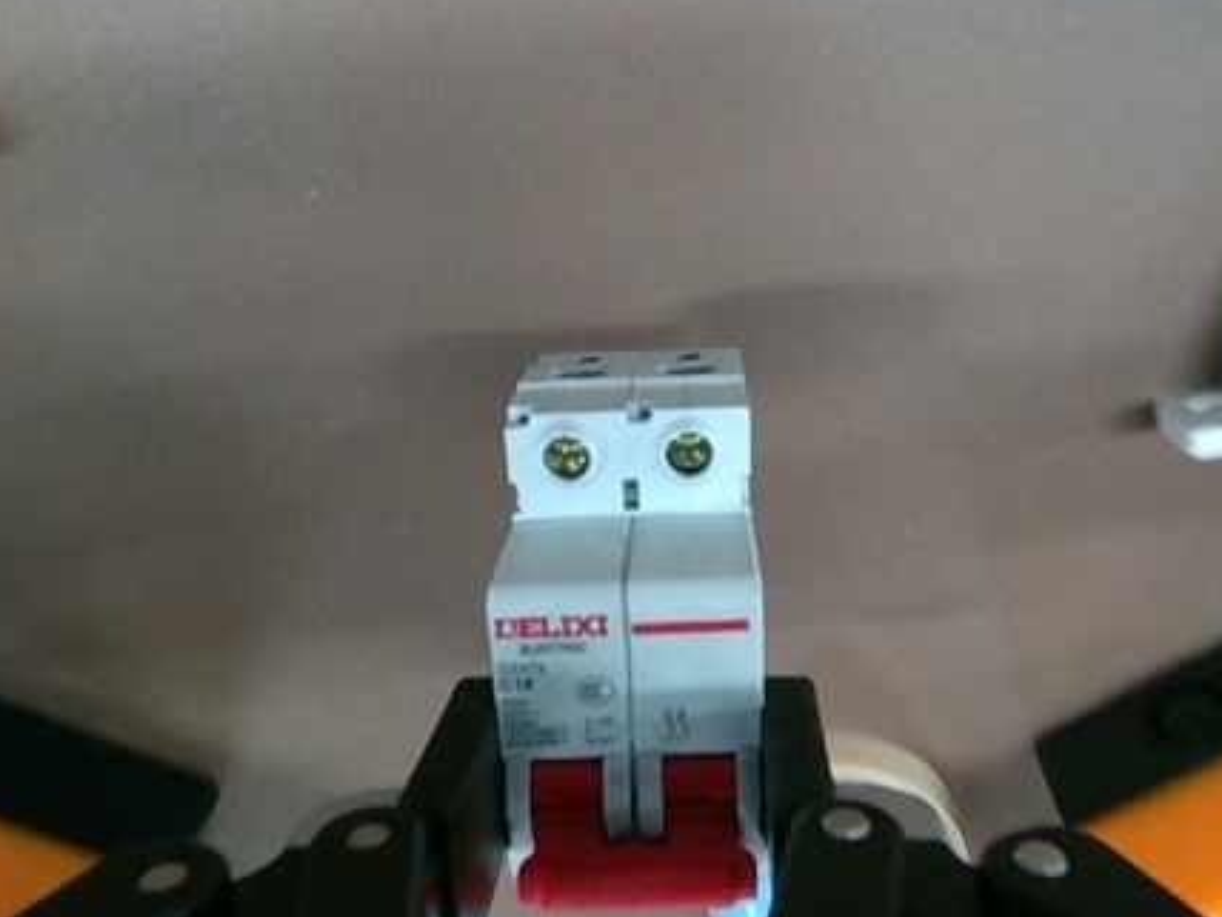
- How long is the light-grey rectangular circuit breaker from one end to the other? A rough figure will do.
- Approximately 86 mm.
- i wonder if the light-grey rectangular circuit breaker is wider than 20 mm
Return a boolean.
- True
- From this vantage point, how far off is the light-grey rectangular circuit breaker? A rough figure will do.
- Approximately 146 mm.
